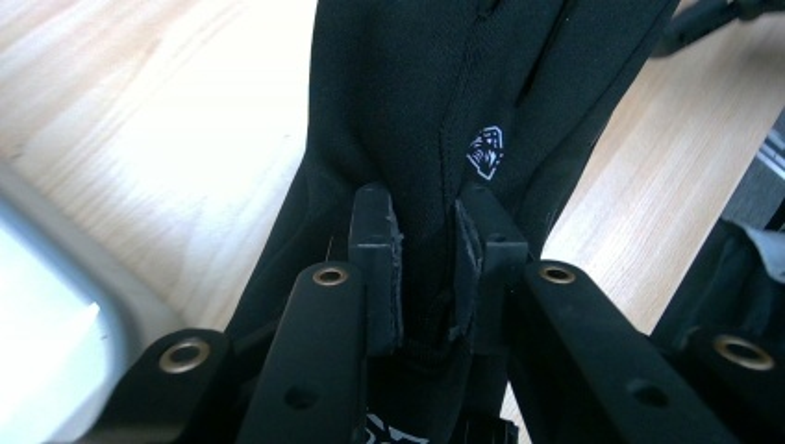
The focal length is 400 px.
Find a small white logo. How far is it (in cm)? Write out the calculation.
Position in the image: (484, 154)
Edges: (476, 171), (498, 126)
Size in the image = sqrt((498 - 476)**2 + (171 - 126)**2) = 50 px
Actual size ~ 1.4 cm
Distance from the camera = focal length * actual size / size in the image = 400 * 1.4 / 50 = 11.2 cm
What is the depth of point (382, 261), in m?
0.081
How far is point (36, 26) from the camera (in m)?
0.245
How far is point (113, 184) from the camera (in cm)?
22.9
